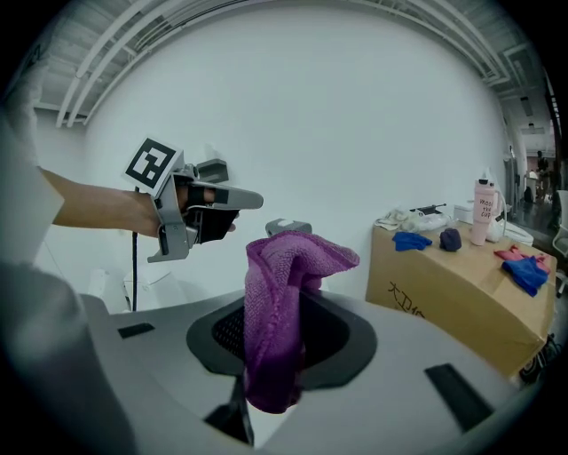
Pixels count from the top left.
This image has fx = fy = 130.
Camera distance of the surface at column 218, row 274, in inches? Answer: 26.9 in.
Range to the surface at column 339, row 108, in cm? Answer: 46.9 cm.
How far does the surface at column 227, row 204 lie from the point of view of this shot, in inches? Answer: 7.1 in.
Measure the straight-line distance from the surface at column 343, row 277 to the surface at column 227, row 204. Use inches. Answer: 28.9 in.
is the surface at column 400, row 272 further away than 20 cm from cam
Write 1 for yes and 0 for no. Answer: 1
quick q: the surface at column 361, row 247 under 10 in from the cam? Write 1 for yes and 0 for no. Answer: 0
